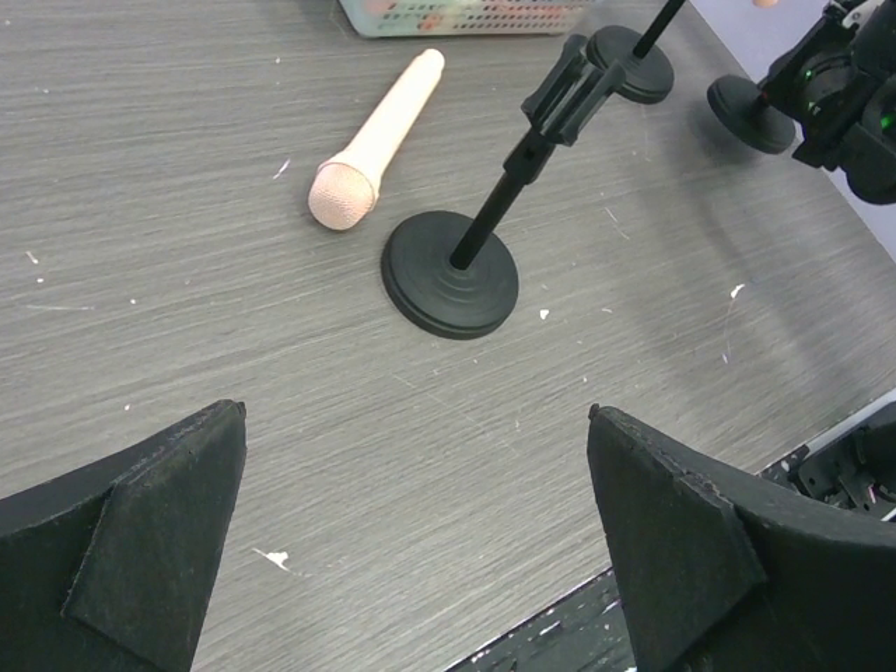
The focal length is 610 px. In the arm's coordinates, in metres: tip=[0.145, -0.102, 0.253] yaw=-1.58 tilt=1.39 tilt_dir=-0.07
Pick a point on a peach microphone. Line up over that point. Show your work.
Peach microphone: pixel (345, 192)
Going straight down, the gripper lands at: (284, 564)
Error right in the image ≈ 0.009 m
Error up in the image ≈ 0.249 m
Image right, in the arm's axes = (cos(yaw), sin(yaw)) = (cos(-1.58), sin(-1.58)) = (-0.009, -1.000)
Image up, in the arm's axes = (-sin(yaw), cos(yaw)) = (1.000, -0.009)
Move = error right × image right + error up × image up = 0.009 × (-0.009, -1.000) + 0.249 × (1.000, -0.009) = (0.249, -0.011) m
New position = tip + move = (0.145, -0.102) + (0.249, -0.011) = (0.394, -0.113) m
Length of the move = √(0.249² + (-0.011)²) = 0.249 m
Lined up to begin with (within 0.02 m)? 0.249 ≥ 0.02, so no
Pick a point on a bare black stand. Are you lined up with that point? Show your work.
Bare black stand: pixel (448, 266)
Going straight down, the gripper lands at: (284, 564)
Error right in the image ≈ 0.096 m
Error up in the image ≈ 0.218 m
Image right, in the arm's axes = (cos(yaw), sin(yaw)) = (cos(-1.58), sin(-1.58)) = (-0.009, -1.000)
Image up, in the arm's axes = (-sin(yaw), cos(yaw)) = (1.000, -0.009)
Move = error right × image right + error up × image up = 0.096 × (-0.009, -1.000) + 0.218 × (1.000, -0.009) = (0.217, -0.098) m
New position = tip + move = (0.145, -0.102) + (0.217, -0.098) = (0.362, -0.200) m
Length of the move = √(0.217² + (-0.098)²) = 0.238 m
Lined up (within 0.02 m)? 0.238 ≥ 0.02, so no
